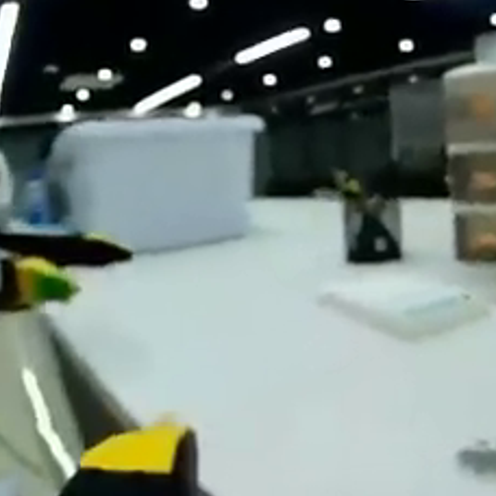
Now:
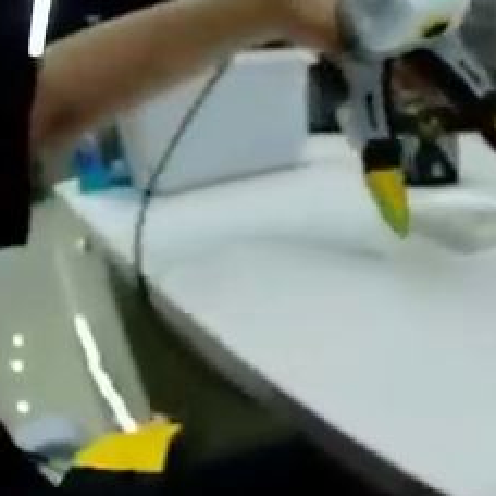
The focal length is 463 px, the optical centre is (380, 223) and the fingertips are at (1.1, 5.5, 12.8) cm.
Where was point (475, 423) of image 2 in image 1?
out of view
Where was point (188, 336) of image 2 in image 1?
[120, 421]
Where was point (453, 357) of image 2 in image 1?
[385, 465]
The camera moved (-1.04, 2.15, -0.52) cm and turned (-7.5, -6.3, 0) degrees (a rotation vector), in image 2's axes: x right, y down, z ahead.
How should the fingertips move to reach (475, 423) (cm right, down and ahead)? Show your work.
In image 1: out of view, so can't triangulate
Depth by eye ≈ 15.6 cm
Right of the camera ≈ 3.5 cm
Down from the camera ≈ 7.3 cm
From the fingertips = (right, down, depth) - fingertips = (3.5, 7.3, 15.6) - (1.1, 5.5, 12.8) = (2.4, 1.8, 2.8) cm
Between the fingers? no
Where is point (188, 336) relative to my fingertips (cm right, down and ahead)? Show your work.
In image 1: (120, 421)
Lens distortion: too large to triangulate
Depth by eye ≈ 28.3 cm
Right of the camera ≈ -12.8 cm
Down from the camera ≈ 7.5 cm
From the fingertips = (right, down, depth) - fingertips = (-12.8, 7.5, 28.3) - (1.1, 5.5, 12.8) = (-13.9, 2.0, 15.5) cm
Between the fingers? no
